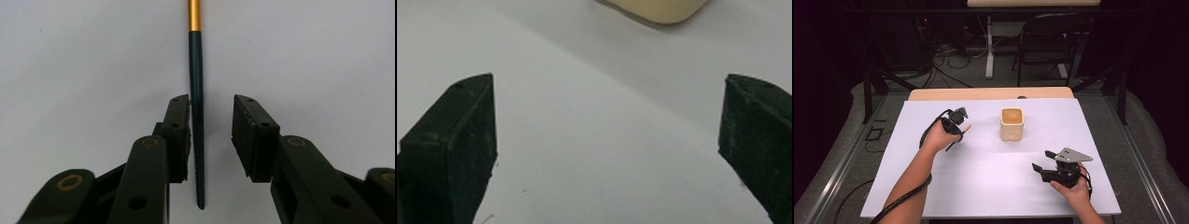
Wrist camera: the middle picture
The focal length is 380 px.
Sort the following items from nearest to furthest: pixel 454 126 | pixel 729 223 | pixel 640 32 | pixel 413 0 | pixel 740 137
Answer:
pixel 454 126
pixel 740 137
pixel 729 223
pixel 640 32
pixel 413 0

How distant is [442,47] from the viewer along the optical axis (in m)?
0.231

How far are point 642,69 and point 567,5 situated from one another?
7.9 centimetres

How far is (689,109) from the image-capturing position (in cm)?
19.9

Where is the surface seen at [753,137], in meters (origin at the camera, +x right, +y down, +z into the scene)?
(0.036, 0.006, 0.089)

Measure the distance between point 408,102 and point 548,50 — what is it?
0.085 meters

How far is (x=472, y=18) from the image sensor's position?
0.249 meters

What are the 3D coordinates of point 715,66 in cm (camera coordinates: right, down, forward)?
(7.0, -2.7, 21.9)

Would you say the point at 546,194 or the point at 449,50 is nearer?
the point at 546,194

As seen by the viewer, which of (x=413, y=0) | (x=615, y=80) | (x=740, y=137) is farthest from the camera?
(x=413, y=0)

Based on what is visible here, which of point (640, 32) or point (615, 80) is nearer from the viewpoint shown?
point (615, 80)

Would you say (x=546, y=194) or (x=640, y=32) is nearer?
(x=546, y=194)

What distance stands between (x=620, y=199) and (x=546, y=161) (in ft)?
0.127

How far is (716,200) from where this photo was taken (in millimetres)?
168

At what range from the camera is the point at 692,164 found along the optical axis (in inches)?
7.06

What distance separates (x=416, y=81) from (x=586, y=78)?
0.098 metres

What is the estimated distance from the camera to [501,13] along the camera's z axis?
0.828 feet

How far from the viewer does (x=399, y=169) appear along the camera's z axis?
0.225ft

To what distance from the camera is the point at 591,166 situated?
17.9cm

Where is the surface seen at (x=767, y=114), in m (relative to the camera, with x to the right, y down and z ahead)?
(0.037, 0.000, 0.083)

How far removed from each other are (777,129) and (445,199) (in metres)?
0.067

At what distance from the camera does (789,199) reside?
0.078m

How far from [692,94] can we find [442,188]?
0.161m
